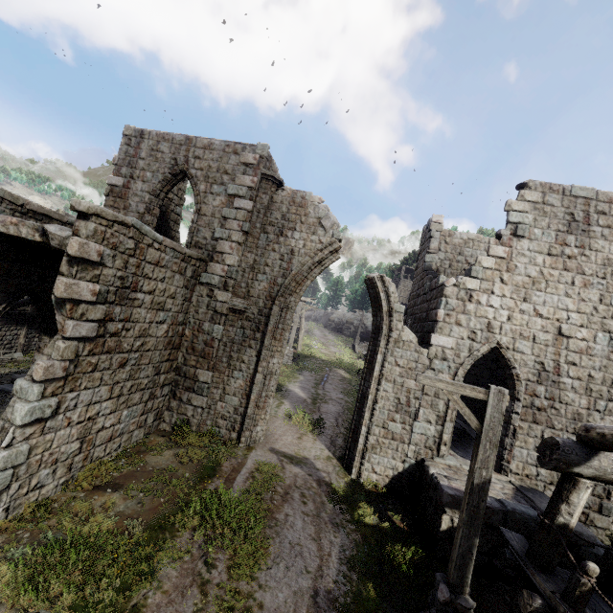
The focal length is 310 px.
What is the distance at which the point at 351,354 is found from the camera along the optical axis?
32.3m

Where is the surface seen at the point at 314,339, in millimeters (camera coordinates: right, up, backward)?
(967, -3925, -36406)

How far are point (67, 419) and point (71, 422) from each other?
18 cm

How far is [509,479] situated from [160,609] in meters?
9.76

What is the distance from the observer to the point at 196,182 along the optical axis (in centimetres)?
1136

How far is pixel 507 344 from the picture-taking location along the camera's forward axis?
9953 mm

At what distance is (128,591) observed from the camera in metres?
5.18

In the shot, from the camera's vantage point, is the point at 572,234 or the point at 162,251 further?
the point at 572,234

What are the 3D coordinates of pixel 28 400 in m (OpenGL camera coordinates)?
(-5.40, -1.83, -5.95)

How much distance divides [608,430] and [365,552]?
564 cm

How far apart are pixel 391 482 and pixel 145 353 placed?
8.76m

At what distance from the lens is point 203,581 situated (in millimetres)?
5648

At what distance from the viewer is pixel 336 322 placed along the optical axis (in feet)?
194

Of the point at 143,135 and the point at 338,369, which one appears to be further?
the point at 338,369

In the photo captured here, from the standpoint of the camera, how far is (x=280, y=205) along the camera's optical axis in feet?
37.2

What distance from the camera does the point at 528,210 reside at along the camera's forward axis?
33.6 ft

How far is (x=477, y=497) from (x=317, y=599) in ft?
11.6

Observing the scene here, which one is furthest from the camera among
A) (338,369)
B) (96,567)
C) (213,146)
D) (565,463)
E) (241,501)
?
(338,369)

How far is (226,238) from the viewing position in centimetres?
1101

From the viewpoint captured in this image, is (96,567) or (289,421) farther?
(289,421)

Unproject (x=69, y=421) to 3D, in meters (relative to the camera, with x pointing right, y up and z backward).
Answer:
(-5.39, -2.62, -6.96)

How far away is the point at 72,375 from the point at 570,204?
15.1 m

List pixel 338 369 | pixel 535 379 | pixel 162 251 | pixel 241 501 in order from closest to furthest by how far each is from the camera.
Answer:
pixel 241 501
pixel 162 251
pixel 535 379
pixel 338 369
